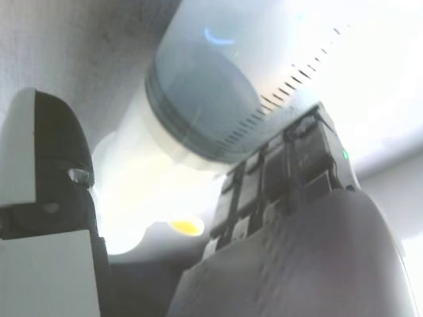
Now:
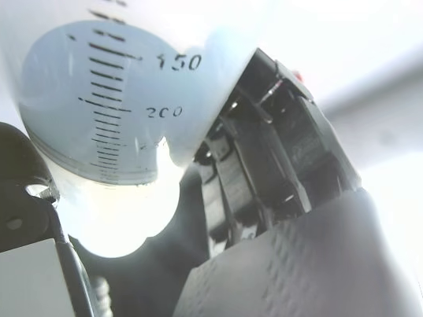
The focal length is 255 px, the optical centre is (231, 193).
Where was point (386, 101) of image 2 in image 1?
[408, 171]
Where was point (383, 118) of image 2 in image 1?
[407, 188]
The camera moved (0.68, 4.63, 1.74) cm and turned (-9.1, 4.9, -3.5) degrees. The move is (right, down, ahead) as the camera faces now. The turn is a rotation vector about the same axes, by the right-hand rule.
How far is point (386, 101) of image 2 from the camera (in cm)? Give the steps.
Match in image 1: (408, 171)
Lens distortion: small
With the camera's turn undone = (408, 171) rotated by (9.1, -4.9, 3.5) degrees = (383, 142)
Parallax in y = 142 − 101 = 41 px
Pixels from centre = 142 − 193 = -51 px
Depth = (focal length × move down − pixels from centre × move ahead) ÷ parallax = (255 × 4.63 − (-51) × 1.74) ÷ 41 = (1180.65 − (-88.74)) ÷ 41 = 1269.39 ÷ 41 = 31.0 cm
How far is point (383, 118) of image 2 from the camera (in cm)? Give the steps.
Match in image 1: (407, 188)
Lens distortion: small
With the camera's turn undone = (407, 188) rotated by (9.1, -4.9, 3.5) degrees = (380, 158)
Parallax in y = 158 − 118 = 40 px
Pixels from centre = 158 − 193 = -35 px
Depth = (focal length × move down − pixels from centre × move ahead) ÷ parallax = (255 × 4.63 − (-35) × 1.74) ÷ 40 = (1180.65 − (-60.9)) ÷ 40 = 1241.55 ÷ 40 = 31.0 cm
